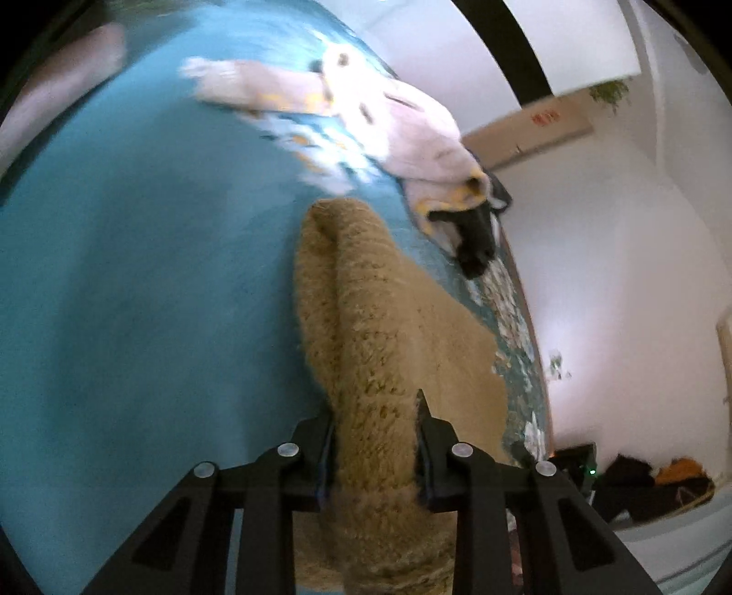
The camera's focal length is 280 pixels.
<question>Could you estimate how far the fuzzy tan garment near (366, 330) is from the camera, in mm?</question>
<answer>About 105 mm from the camera.</answer>
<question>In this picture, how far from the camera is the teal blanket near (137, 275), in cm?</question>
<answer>It's about 10.9 cm away.</answer>
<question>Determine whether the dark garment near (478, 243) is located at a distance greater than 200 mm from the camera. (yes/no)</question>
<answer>Yes</answer>
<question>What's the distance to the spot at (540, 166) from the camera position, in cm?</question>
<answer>The spot at (540, 166) sits about 210.2 cm away.</answer>
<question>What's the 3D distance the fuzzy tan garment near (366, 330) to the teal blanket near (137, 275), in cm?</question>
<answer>That's roughly 12.4 cm.</answer>
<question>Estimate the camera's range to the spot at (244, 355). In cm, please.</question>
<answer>Roughly 14.8 cm.</answer>
